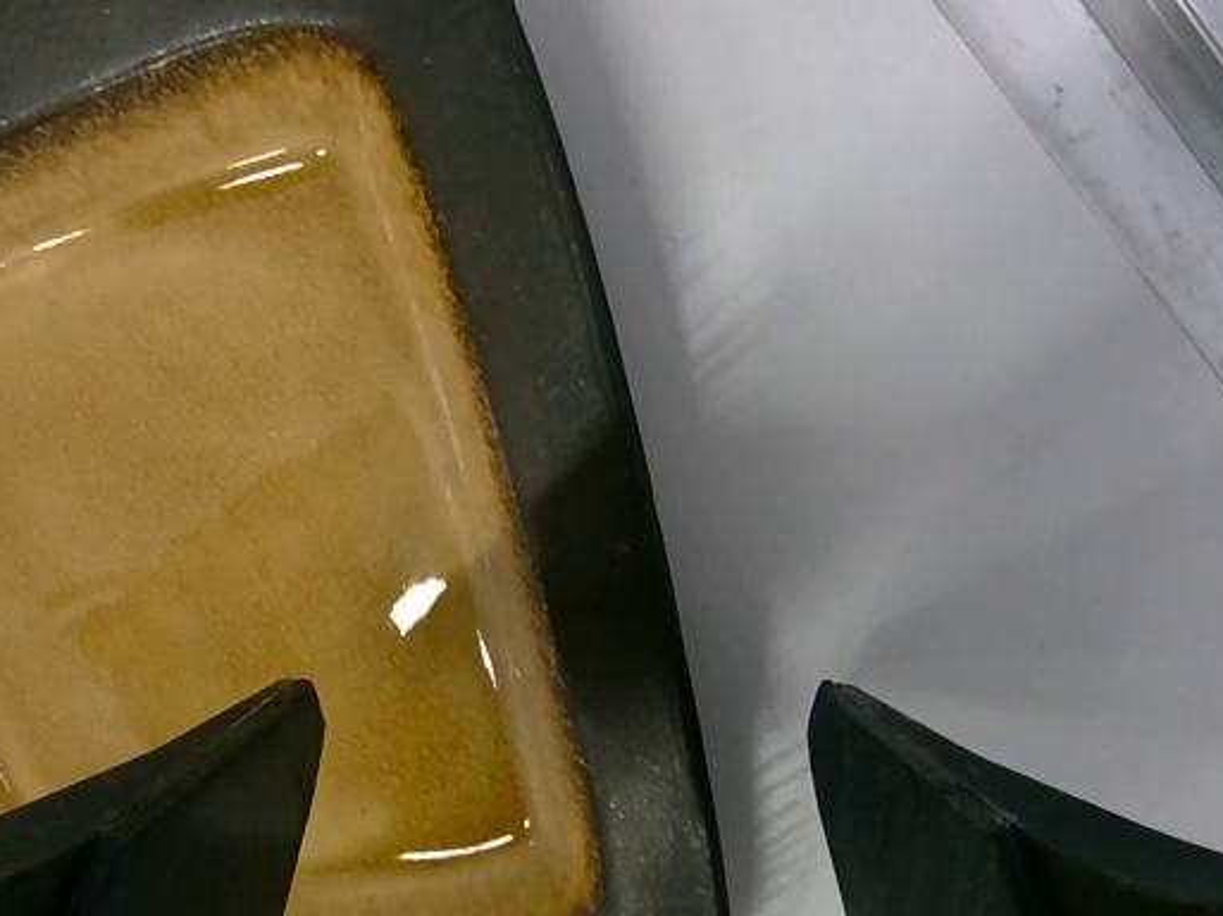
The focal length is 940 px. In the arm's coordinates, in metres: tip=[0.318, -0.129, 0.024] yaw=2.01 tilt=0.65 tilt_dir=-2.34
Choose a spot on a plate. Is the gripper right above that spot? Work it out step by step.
Plate: pixel (163, 504)
Spot straight below the gripper: (566, 691)
Gap right in the image ≈ -0.083 m
Gap up in the image ≈ 0.026 m
Image right, in the arm's axes = (cos(yaw), sin(yaw)) = (cos(2.01), sin(2.01)) = (-0.425, 0.905)
Image up, in the arm's axes = (-sin(yaw), cos(yaw)) = (-0.905, -0.425)
Move = gap right × image right + gap up × image up = -0.083 × (-0.425, 0.905) + 0.026 × (-0.905, -0.425) = (0.012, -0.086) m
Target = tip + move = (0.318, -0.129) + (0.012, -0.086) = (0.330, -0.215) m
Distance to move = √(0.012² + (-0.086)²) = 0.087 m
Lined up (within 0.02 m)? 0.087 ≥ 0.02, so no
